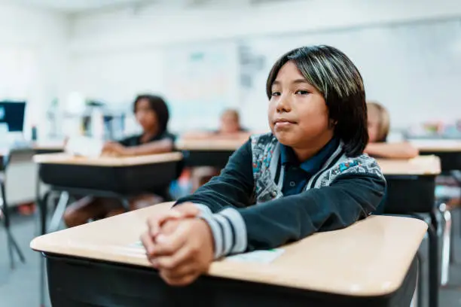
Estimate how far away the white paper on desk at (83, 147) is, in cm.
233.4
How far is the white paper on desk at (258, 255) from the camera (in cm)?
64.7
